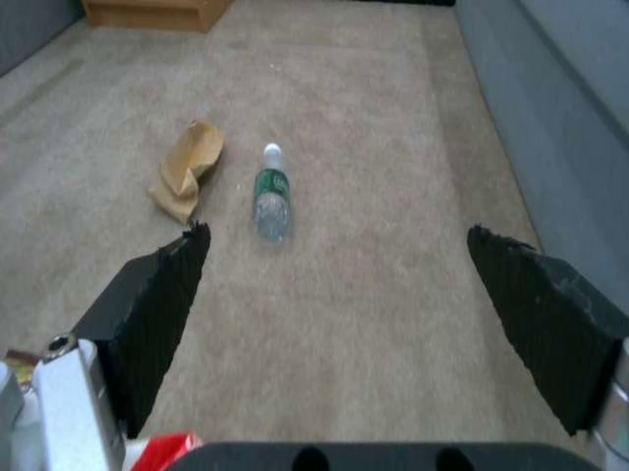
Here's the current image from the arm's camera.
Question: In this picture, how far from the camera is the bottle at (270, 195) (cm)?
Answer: 45.3 centimeters

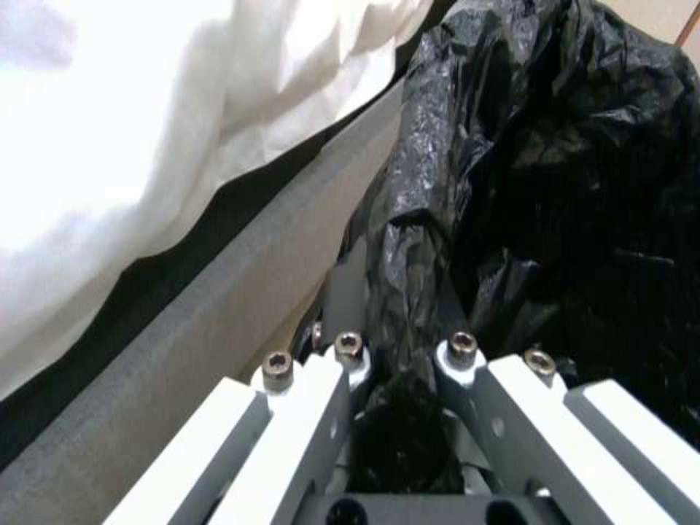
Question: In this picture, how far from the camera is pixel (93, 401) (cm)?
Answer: 28.5 centimeters

